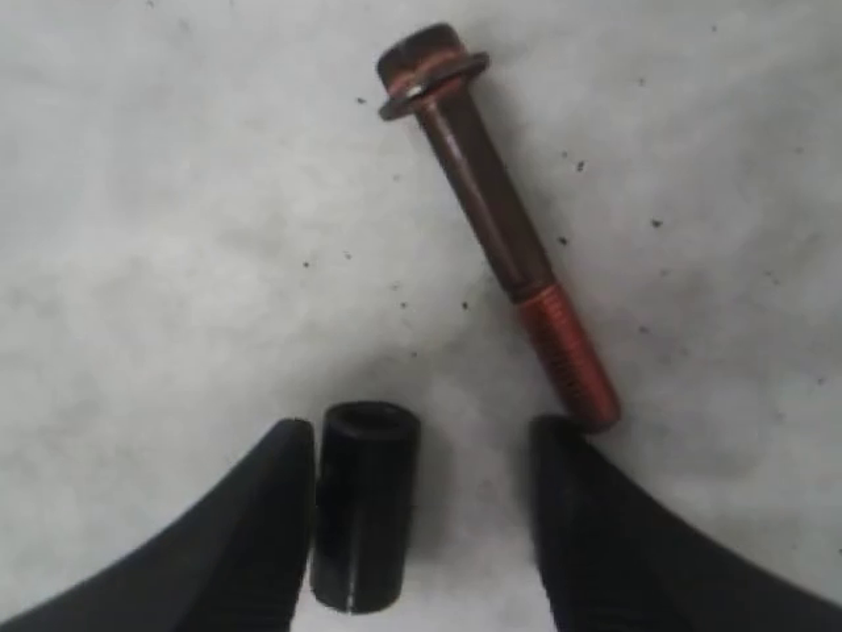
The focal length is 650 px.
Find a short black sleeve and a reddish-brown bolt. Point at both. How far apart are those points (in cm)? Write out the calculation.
Short black sleeve: at (365, 520), depth ≈ 11.2 cm
Reddish-brown bolt: at (494, 224), depth ≈ 10.6 cm
Gap in the image plane ≈ 5.5 cm
Depth gap = 11.2 − 10.6 = 0.6 cm
Straight-line distance = √(gap in the image plane² + depth gap²) = √(5.5² + 0.6²) = 5.5 cm
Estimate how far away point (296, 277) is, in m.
0.13
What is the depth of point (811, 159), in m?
0.11
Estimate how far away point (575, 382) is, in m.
0.11
